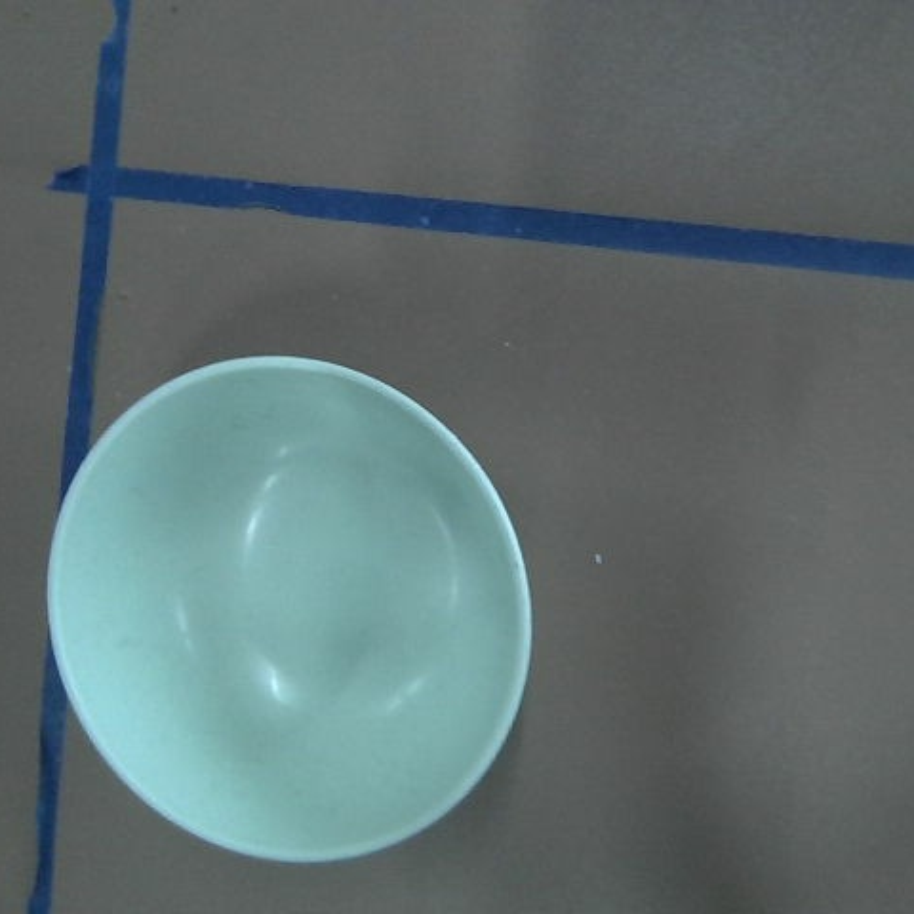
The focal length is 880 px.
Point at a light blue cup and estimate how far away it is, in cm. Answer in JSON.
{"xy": [292, 617], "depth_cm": 29.0}
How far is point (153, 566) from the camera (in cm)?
27.5
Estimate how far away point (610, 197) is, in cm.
27.1
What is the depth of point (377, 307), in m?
0.284
